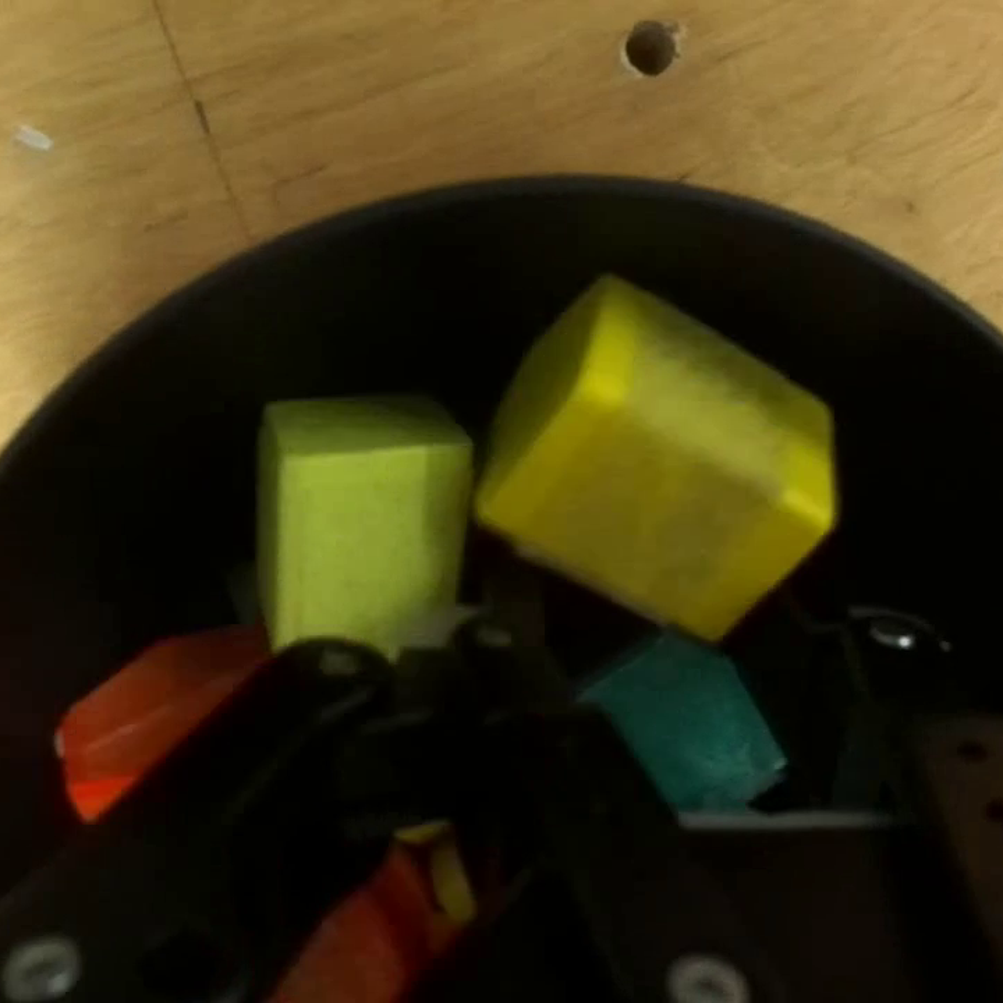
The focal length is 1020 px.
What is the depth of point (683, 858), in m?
0.080
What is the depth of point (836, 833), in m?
0.095
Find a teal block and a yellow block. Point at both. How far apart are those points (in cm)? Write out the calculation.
Teal block: at (684, 723), depth ≈ 16.0 cm
Yellow block: at (665, 452), depth ≈ 13.4 cm
Offset in the image plane ≈ 4.2 cm
Depth offset = 16.0 - 13.4 = 2.6 cm
Distance = √(offset in the image plane² + depth offset²) = √(4.2² + 2.6²) = 4.9 cm
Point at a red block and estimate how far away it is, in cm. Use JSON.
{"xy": [163, 711], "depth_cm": 15.1}
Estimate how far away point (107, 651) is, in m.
0.159
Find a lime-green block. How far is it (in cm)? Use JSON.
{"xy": [367, 523], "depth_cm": 14.6}
